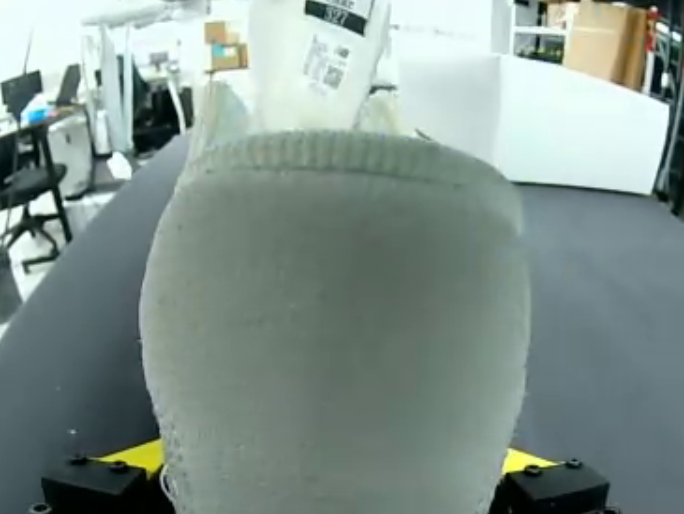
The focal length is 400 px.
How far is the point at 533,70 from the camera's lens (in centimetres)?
35.2

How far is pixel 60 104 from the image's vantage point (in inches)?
61.93

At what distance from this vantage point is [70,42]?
3170 millimetres

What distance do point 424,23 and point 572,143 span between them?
4.320 metres

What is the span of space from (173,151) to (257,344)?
0.542m

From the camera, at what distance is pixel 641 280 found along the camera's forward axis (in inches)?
9.85

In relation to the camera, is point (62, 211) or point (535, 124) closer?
point (535, 124)

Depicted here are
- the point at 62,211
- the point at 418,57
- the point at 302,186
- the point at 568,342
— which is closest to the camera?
the point at 302,186

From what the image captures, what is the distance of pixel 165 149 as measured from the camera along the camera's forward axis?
1.740 ft

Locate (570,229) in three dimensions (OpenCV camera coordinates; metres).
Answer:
(0.207, -0.029, 0.318)

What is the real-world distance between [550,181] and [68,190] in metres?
2.052

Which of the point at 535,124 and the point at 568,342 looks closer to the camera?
the point at 568,342

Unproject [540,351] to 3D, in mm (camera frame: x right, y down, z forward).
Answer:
(102, 46, 180)

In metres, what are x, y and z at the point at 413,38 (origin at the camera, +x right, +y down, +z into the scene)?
(0.767, -2.344, 3.740)

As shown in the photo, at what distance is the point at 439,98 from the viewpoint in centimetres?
52.0

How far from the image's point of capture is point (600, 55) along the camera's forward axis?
2432mm

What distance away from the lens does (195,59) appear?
3.711 meters

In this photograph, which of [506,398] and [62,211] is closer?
[506,398]

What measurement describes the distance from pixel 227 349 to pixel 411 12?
4710 mm

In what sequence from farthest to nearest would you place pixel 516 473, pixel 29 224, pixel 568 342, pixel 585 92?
pixel 29 224
pixel 585 92
pixel 568 342
pixel 516 473

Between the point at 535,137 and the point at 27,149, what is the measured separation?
8.161ft

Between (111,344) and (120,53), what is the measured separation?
2.117 metres

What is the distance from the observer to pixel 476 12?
12.706 ft
